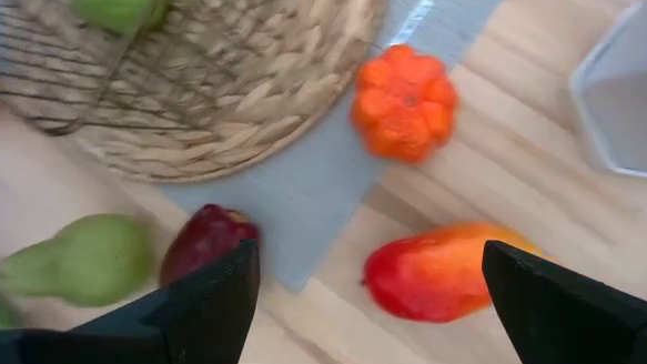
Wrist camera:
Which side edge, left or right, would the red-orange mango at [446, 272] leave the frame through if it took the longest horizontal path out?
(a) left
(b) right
(a)
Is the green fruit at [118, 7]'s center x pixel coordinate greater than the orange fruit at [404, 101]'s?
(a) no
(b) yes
(a)
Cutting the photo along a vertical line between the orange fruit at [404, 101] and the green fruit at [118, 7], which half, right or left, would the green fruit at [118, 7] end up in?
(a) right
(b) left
(b)
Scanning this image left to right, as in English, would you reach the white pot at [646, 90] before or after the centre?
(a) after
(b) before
(a)
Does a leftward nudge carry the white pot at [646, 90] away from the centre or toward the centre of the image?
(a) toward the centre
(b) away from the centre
(a)
